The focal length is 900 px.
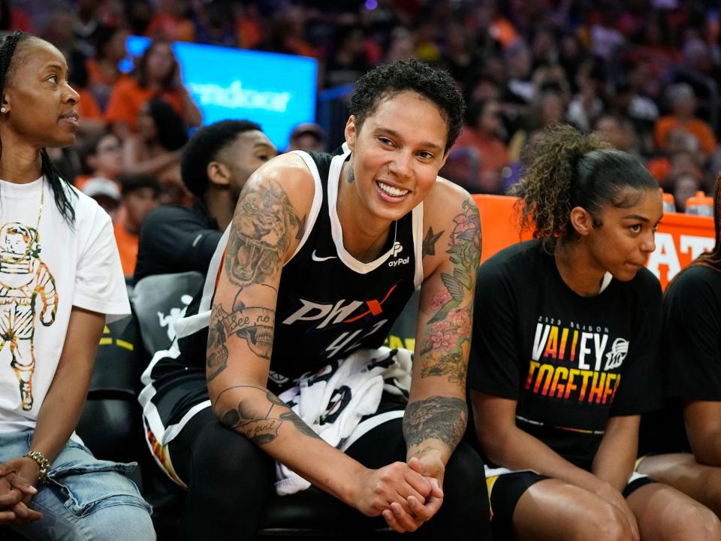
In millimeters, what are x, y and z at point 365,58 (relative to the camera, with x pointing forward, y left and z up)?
(9164, -50, 2169)

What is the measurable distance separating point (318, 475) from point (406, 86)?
1006 millimetres

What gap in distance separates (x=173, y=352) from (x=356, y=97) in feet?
3.16

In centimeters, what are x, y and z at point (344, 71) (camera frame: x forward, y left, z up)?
(872, 16, 194)

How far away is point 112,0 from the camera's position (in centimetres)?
782

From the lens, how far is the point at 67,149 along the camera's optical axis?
5.21 m

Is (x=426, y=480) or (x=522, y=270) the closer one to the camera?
(x=426, y=480)

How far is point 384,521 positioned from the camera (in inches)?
93.1

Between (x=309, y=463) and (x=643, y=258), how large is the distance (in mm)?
1260

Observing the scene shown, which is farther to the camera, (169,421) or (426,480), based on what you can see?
(169,421)

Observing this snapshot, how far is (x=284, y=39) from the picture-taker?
8688 millimetres

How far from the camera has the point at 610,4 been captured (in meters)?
11.5

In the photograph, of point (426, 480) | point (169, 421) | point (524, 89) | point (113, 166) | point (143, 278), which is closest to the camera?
point (426, 480)

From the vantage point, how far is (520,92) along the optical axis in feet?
30.6

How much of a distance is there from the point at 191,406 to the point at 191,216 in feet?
4.32

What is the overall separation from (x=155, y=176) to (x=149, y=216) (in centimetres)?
220

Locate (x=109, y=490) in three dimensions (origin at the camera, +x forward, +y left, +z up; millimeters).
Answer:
(2227, 624, -546)

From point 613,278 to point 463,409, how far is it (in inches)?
31.6

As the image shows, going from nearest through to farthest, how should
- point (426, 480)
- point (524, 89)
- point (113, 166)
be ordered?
point (426, 480), point (113, 166), point (524, 89)

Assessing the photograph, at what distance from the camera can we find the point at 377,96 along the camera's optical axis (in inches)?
92.7

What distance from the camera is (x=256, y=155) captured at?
12.3 ft

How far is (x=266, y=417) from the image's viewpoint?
215cm

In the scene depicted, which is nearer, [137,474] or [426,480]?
[426,480]
